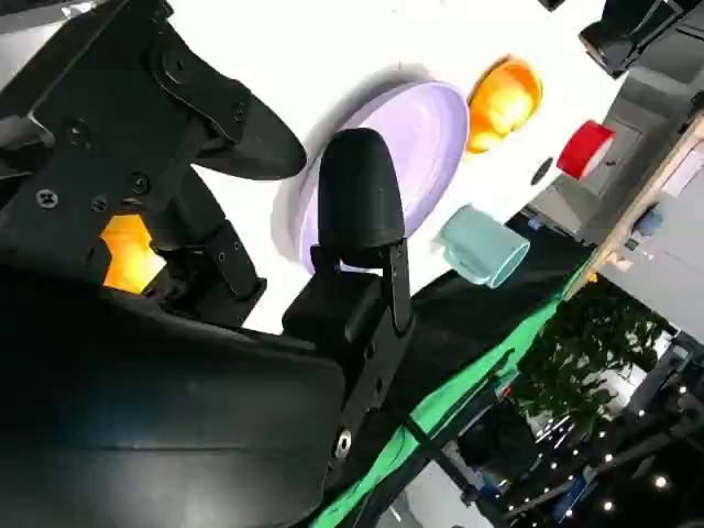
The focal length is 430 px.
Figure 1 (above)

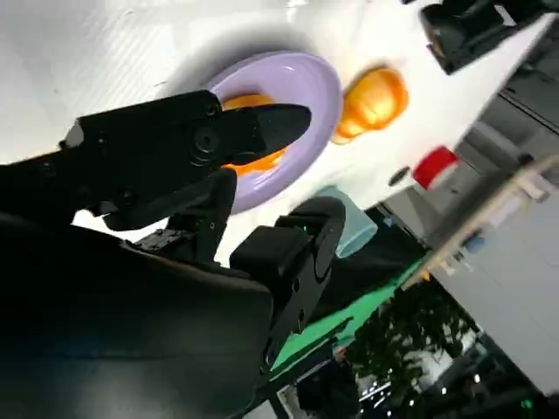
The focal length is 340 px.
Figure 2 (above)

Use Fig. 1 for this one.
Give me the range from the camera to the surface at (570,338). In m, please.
3.66 m

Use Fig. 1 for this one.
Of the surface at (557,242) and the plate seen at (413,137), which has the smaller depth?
the plate seen at (413,137)

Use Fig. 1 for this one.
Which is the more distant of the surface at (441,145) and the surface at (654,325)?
the surface at (654,325)

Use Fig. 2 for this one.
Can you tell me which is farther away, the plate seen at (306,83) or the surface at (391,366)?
the surface at (391,366)

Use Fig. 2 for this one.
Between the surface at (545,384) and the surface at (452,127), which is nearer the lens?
the surface at (452,127)

